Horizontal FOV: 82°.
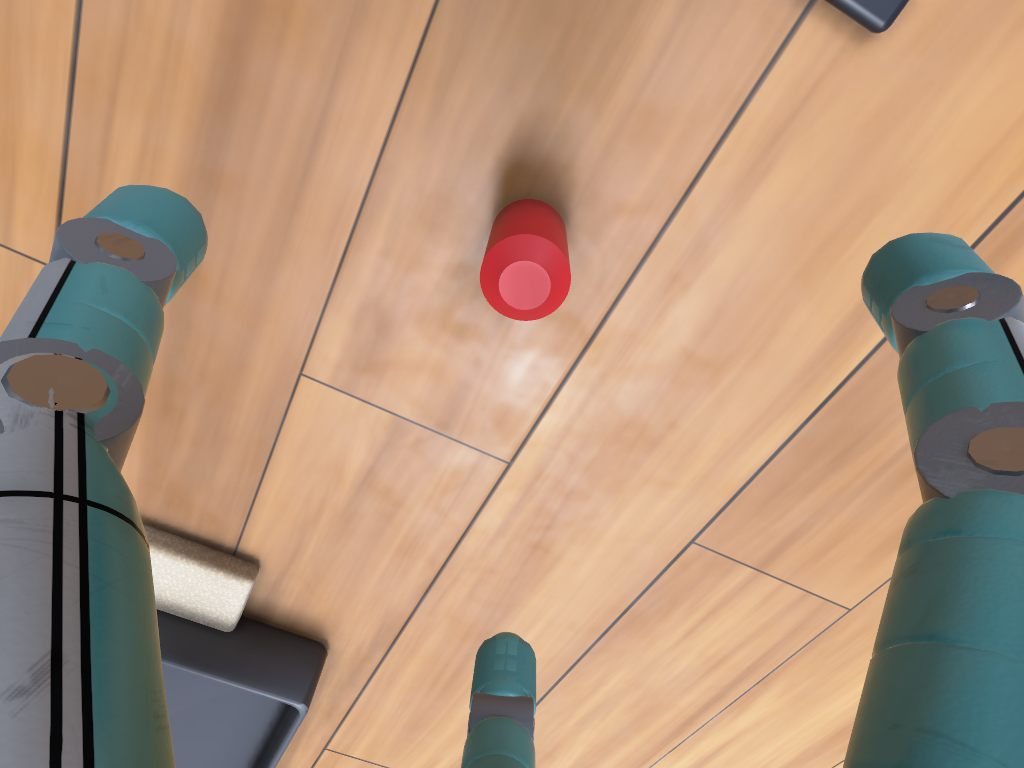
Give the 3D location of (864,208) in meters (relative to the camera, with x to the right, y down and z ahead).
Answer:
(0.159, -0.079, 0.265)

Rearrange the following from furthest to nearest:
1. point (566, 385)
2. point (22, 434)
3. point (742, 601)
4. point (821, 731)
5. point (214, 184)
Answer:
point (821, 731), point (742, 601), point (566, 385), point (214, 184), point (22, 434)

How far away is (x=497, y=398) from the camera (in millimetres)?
327

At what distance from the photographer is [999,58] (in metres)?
0.233

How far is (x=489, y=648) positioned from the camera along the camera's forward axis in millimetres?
170

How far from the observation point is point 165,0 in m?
0.237

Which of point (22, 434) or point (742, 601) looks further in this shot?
point (742, 601)

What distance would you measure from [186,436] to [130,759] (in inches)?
13.60

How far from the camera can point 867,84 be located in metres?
0.240

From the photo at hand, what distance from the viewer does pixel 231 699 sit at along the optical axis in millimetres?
484

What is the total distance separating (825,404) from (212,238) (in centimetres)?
32.8

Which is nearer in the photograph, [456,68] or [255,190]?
[456,68]

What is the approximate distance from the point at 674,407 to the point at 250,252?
234mm

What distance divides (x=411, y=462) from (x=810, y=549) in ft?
0.845

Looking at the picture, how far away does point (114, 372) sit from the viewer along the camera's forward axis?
7.3cm

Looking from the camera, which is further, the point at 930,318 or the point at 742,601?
the point at 742,601

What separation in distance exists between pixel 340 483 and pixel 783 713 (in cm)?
39.2

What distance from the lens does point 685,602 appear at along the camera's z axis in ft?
1.328

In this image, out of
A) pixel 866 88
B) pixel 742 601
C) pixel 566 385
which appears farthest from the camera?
pixel 742 601

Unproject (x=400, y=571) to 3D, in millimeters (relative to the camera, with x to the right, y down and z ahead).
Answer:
(-76, 128, 402)

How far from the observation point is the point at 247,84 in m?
0.251

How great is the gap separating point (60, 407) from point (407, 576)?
36.5 cm

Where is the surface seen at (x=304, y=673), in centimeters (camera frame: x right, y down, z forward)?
(-14.8, 20.7, 42.0)
